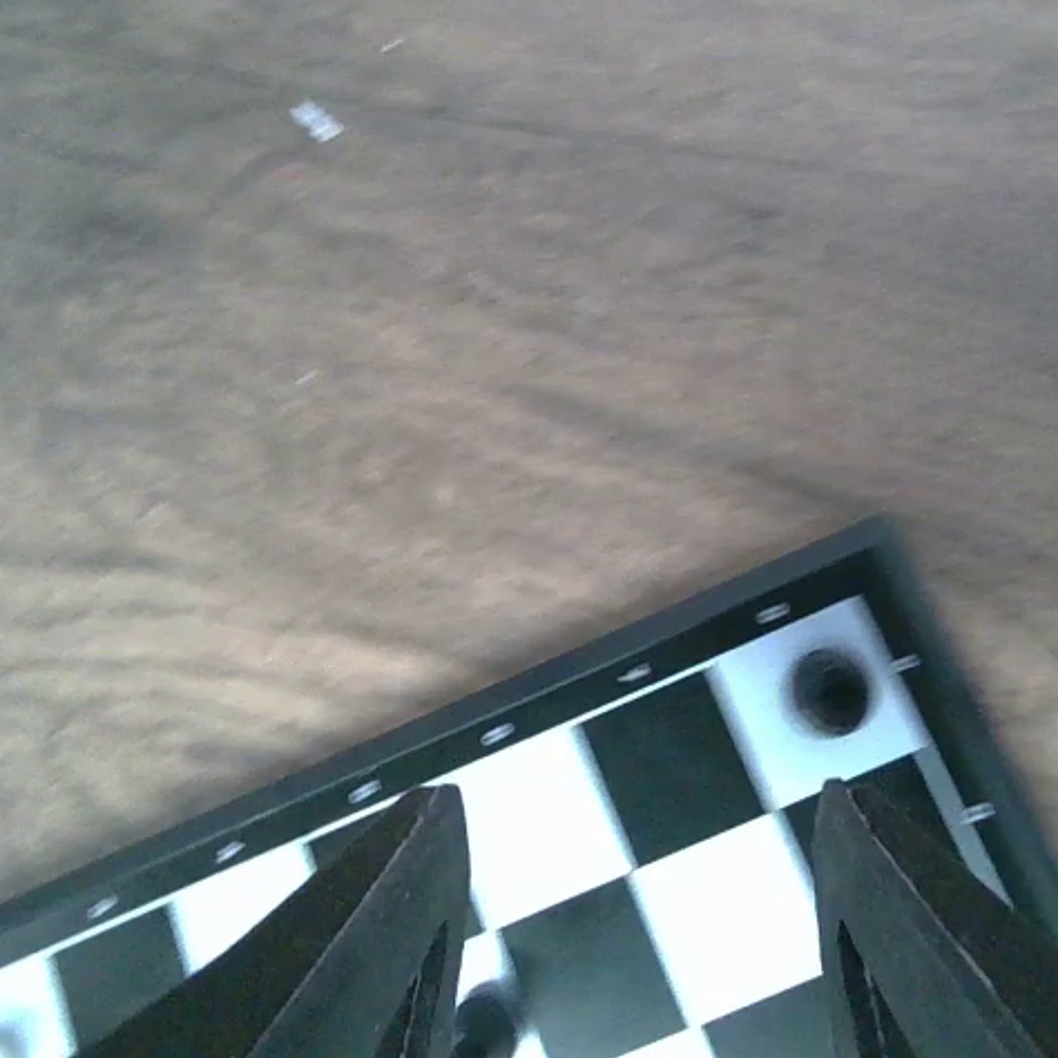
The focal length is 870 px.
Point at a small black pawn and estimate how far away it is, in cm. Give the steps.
Position in the image: (831, 681)
Edge pixels: (830, 650), (830, 735)
Size in the image = 735 − 650 = 85 px
Physical size ≈ 1.7 cm
Depth = focal length × physical size ÷ size in the image = 870 × 1.7 ÷ 85 = 17.4 cm
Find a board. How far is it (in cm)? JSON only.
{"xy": [641, 775], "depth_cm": 18.0}
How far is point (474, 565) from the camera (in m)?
0.209
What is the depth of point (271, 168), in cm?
23.4
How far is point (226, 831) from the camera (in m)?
0.189
